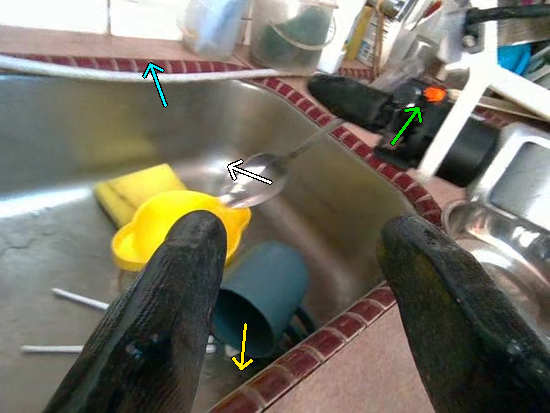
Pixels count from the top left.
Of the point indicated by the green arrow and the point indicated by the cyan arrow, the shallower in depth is the point indicated by the green arrow.
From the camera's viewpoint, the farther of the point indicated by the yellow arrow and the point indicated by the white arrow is the point indicated by the white arrow.
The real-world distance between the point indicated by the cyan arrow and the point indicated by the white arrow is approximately 0.171 m.
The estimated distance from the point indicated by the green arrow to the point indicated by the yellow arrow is 0.261 m.
